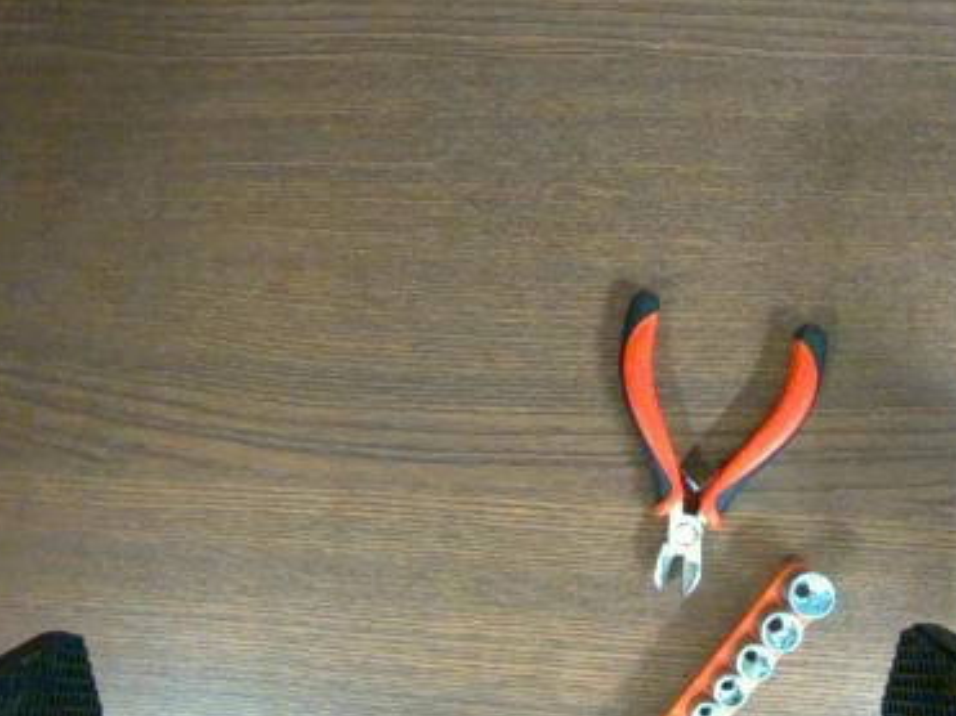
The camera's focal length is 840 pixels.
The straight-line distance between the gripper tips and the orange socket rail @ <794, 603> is 232 mm.
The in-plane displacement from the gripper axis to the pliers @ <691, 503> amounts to 72 mm right and 105 mm down.
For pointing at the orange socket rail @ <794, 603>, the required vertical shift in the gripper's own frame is down.
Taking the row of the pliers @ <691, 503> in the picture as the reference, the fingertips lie below it.
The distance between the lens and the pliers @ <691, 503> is 308 mm.
